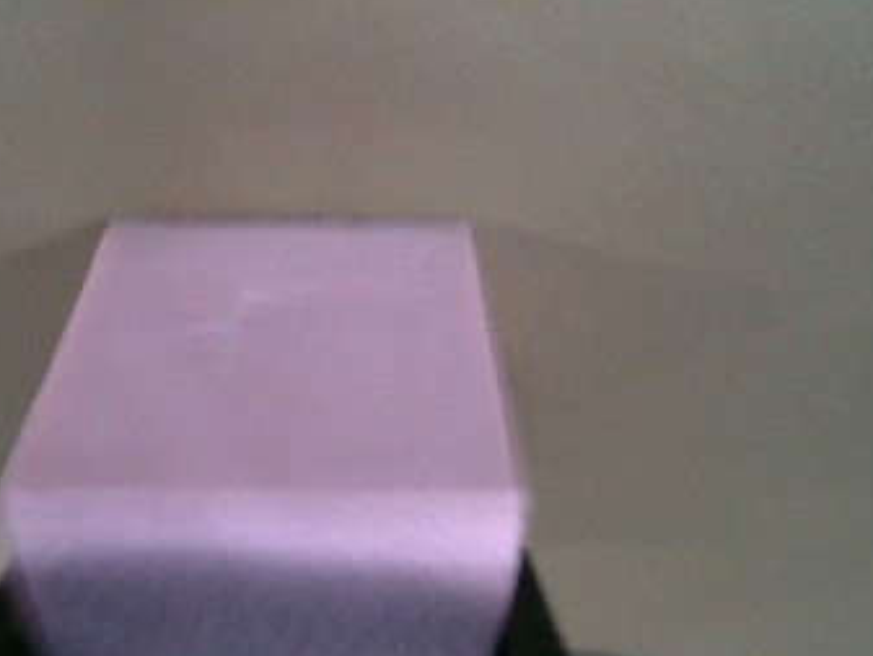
Quick one: in the hand's frame, is the pink block at (270, 486) up or down from the tool line, and how far?
(A) 4.0 cm up (B) 4.0 cm down
-> A
